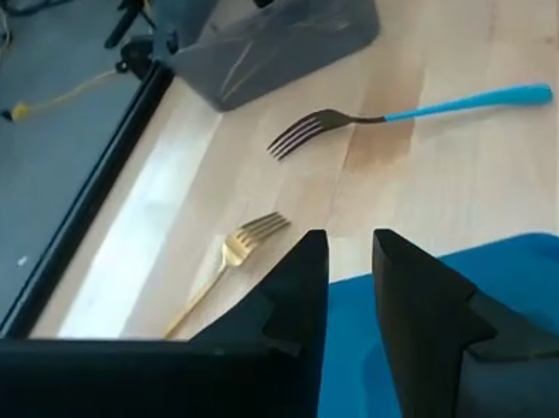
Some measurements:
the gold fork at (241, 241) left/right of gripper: Left
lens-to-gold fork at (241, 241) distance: 12.7 inches
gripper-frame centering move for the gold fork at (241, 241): 2.2 inches left, 4.0 inches down
